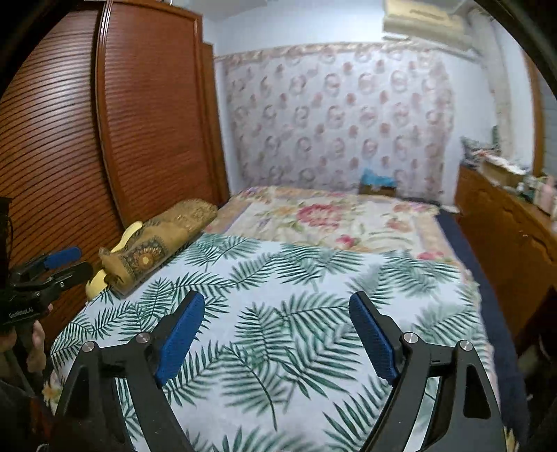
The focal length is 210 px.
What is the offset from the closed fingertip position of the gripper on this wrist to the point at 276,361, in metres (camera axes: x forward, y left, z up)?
(0.105, 0.004, -0.119)

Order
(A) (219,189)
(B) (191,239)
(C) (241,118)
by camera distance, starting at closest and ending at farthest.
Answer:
(B) (191,239) < (A) (219,189) < (C) (241,118)

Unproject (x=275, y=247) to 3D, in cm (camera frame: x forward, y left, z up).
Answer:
(44.6, 0.7, -2.2)

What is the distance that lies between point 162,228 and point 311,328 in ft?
1.262

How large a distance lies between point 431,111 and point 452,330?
1.995 m

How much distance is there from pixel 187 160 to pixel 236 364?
1.137m

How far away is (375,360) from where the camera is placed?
77 millimetres

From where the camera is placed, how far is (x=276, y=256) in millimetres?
419

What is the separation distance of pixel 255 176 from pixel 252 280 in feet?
6.736

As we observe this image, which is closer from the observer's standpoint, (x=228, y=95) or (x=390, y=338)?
(x=390, y=338)

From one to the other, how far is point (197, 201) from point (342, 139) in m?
1.685

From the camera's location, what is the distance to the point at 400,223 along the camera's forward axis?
3.352 ft

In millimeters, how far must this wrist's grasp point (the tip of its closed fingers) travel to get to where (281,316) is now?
182

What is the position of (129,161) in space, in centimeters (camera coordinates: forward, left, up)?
(72.8, 64.6, 32.6)

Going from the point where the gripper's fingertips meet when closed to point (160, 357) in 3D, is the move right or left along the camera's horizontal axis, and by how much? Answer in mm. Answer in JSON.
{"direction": "left", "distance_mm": 46}

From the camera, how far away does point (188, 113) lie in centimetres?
100.4

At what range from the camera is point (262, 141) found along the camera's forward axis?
2.043m

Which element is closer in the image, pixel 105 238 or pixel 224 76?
pixel 105 238

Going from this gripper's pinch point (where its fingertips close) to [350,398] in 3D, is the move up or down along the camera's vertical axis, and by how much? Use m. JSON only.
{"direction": "down", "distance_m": 0.145}

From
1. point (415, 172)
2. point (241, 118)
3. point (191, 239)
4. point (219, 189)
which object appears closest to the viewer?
point (191, 239)

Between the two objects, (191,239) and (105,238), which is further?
(105,238)

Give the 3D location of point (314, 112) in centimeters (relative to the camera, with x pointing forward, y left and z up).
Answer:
(174.0, -33.5, 115.2)

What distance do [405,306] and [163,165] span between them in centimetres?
111.0

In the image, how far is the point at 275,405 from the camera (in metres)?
0.183

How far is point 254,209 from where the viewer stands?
4.112 feet

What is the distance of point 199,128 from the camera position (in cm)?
112.2

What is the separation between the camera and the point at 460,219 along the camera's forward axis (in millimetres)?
1502
